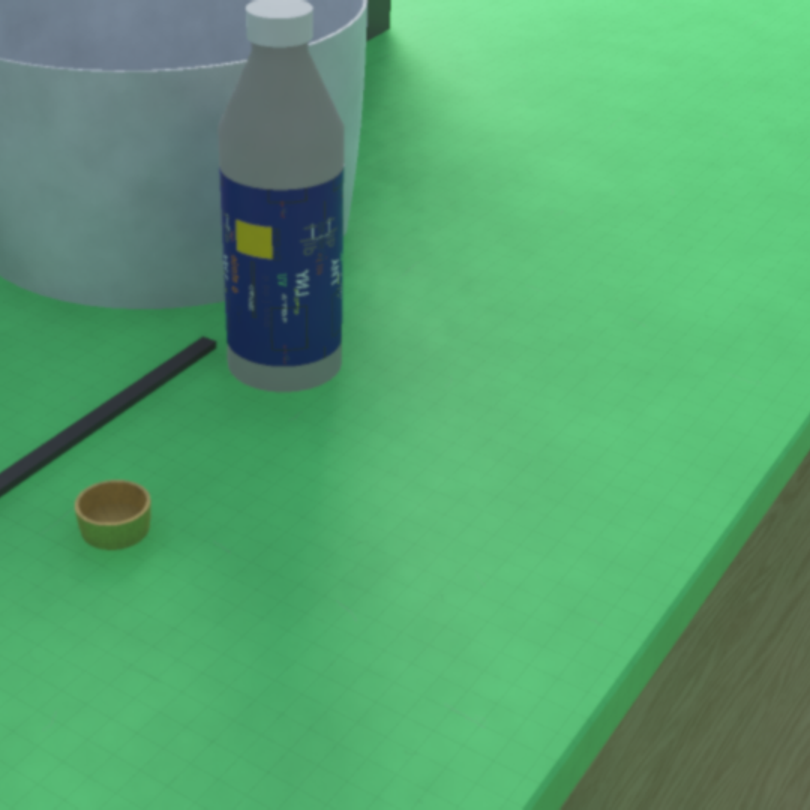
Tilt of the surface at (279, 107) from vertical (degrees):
25
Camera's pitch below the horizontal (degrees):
33
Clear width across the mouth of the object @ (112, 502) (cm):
3
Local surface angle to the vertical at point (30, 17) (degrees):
2
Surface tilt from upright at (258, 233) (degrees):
0
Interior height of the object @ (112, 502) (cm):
1
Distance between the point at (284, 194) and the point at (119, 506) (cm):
16
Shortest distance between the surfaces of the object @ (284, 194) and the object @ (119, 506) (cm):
11
